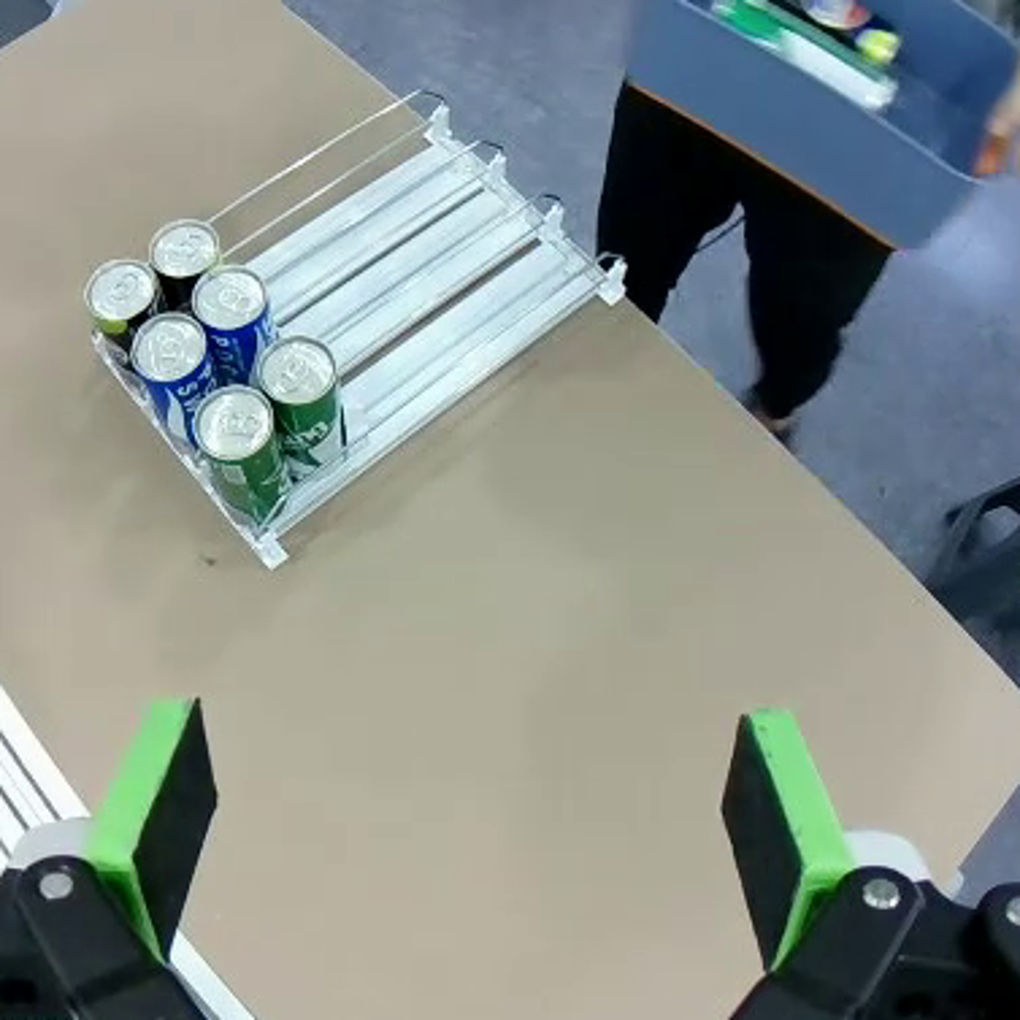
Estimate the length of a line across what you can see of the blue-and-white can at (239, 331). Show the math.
Physical size ≈ 7.9 cm
Edge pixels: (219, 268), (254, 374)
Size in pixels = √((254 - 219)² + (374 - 268)²) = 112 px
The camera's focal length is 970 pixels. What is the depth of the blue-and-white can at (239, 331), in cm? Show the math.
Distance from the camera = focal length × physical size / size in pixels = 970 × 7.9 / 112 = 68.4 cm
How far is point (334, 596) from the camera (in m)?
0.71
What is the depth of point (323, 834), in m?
0.64
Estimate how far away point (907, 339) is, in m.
1.89
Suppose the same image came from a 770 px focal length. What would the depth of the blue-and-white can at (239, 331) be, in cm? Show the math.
Distance from the camera = focal length × physical size / size in pixels = 770 × 7.9 / 112 = 54.3 cm
